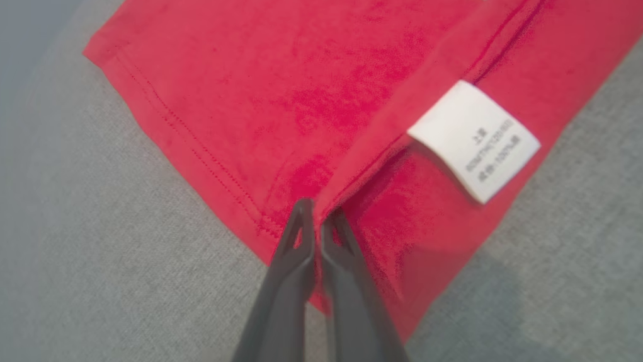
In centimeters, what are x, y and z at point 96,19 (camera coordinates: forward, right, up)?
(22.0, -17.1, 12.1)

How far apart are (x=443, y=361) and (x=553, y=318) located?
40mm

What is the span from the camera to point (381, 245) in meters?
0.11

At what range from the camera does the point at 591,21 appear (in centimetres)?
10.2

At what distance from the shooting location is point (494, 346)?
10.6 centimetres

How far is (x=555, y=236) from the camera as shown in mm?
105

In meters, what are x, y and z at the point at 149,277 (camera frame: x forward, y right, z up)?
(0.150, -0.083, -0.046)

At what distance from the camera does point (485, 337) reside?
10.7 cm

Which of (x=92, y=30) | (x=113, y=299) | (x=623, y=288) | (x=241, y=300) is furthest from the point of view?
(x=92, y=30)

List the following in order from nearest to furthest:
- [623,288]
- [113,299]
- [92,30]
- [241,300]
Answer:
[623,288] → [241,300] → [113,299] → [92,30]

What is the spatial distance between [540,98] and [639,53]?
4.4 cm

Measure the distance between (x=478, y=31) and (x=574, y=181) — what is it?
62 mm

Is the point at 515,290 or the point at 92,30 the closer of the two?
the point at 515,290

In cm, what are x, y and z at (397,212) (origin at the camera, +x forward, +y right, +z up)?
(11.3, 2.7, -1.1)

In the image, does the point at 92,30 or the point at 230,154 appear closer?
the point at 230,154

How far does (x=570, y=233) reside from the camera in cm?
10.4

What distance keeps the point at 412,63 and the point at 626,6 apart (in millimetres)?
77

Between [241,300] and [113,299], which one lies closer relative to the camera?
[241,300]

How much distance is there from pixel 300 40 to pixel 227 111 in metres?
0.05

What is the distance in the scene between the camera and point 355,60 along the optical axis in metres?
0.13

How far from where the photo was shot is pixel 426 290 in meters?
0.11

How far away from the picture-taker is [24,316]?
7.01 inches

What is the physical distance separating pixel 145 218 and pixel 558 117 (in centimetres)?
18.5
